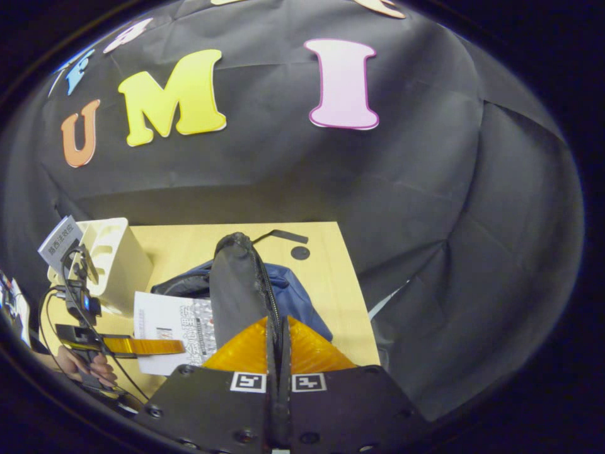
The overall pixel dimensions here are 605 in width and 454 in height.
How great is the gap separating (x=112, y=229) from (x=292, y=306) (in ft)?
1.739

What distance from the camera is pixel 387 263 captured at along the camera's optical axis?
30.36 inches

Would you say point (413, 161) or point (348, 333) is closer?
point (348, 333)

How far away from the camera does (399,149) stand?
49.5 cm

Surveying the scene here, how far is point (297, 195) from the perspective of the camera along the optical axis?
622 mm

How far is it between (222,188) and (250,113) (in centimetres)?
26.7

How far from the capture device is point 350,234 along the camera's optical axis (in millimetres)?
707

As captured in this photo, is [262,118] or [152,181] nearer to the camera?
[262,118]

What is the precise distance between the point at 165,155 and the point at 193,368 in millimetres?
652

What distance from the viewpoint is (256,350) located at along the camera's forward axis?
0.286 ft

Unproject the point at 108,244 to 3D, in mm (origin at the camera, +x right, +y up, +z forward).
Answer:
(-488, -34, 353)

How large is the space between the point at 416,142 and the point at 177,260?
80.7cm

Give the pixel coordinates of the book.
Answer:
(173, 318)

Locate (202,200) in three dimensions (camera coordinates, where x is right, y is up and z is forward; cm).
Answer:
(-31.6, 10.3, 60.9)

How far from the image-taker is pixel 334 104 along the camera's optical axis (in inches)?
16.67

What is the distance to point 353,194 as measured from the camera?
0.611 meters

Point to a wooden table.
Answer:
(324, 277)

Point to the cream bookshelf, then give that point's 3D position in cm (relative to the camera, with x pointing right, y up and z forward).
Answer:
[116,265], at (-43.0, -8.9, 33.1)

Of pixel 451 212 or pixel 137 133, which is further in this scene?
pixel 451 212

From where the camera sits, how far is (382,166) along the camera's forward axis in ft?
1.752
